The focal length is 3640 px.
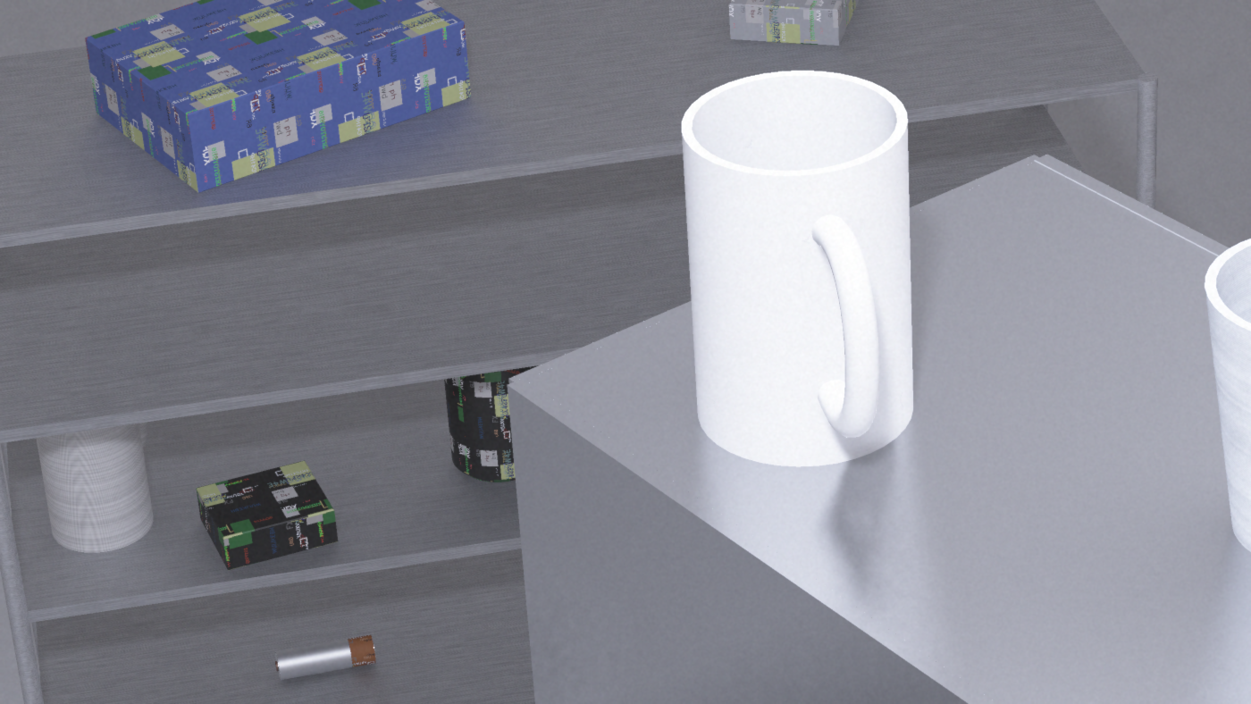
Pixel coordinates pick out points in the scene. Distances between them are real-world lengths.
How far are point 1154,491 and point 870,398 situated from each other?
9.5 cm

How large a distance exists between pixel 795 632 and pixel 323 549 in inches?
57.88

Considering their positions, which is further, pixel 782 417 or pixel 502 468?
pixel 502 468

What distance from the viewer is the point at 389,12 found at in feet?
7.967

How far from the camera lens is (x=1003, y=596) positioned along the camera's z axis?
103.6 centimetres

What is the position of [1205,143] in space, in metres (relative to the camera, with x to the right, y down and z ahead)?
(0.616, -0.222, 3.861)

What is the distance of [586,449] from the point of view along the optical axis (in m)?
1.122

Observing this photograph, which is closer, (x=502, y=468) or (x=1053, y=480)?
(x=1053, y=480)

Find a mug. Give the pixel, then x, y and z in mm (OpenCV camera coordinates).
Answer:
(800, 266), at (51, -25, 1064)

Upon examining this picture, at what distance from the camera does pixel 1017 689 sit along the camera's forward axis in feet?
3.275

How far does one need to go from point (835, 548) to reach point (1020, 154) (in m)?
1.598

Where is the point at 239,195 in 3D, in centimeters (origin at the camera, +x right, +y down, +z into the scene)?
(-24.8, -10.1, 234.1)

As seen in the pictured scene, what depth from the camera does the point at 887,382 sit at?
1.098m

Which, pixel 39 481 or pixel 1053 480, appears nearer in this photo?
pixel 1053 480

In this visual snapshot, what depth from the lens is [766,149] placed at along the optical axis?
43.90 inches

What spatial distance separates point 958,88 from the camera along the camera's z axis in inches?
94.91

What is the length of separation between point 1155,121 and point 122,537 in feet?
2.498

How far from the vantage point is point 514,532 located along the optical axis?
250.8 centimetres
